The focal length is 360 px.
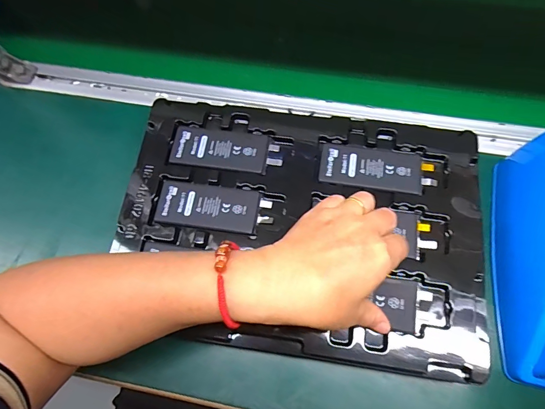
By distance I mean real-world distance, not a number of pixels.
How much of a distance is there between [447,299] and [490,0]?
0.46 metres

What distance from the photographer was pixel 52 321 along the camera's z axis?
25.1cm

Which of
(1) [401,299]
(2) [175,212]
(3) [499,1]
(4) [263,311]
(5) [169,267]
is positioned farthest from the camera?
(3) [499,1]

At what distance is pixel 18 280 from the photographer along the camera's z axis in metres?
0.27

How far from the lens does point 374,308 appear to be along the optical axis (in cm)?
27.9

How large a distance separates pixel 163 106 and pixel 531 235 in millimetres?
372

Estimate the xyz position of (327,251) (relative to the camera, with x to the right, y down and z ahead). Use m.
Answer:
(0.037, 0.031, 0.244)

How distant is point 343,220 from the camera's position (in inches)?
10.34

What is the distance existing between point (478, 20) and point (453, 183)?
1.170ft

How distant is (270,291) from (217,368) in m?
0.15

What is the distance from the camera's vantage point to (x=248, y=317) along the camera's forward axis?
23.0cm

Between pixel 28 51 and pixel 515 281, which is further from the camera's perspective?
pixel 28 51

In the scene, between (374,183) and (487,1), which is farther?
(487,1)

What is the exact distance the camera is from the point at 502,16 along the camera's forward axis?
528 mm

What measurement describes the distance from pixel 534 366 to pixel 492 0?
19.33 inches

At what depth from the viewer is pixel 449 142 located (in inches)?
13.94

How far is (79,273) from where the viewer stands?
26.0 centimetres

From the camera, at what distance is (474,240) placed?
0.32m

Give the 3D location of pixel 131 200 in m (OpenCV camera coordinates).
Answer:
(-0.135, -0.004, 0.347)

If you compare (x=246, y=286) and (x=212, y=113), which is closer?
(x=246, y=286)

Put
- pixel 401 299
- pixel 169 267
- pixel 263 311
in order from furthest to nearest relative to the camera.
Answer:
pixel 401 299 > pixel 169 267 > pixel 263 311

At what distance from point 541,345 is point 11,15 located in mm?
717

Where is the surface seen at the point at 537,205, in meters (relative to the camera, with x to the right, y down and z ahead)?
(0.231, 0.001, 0.318)
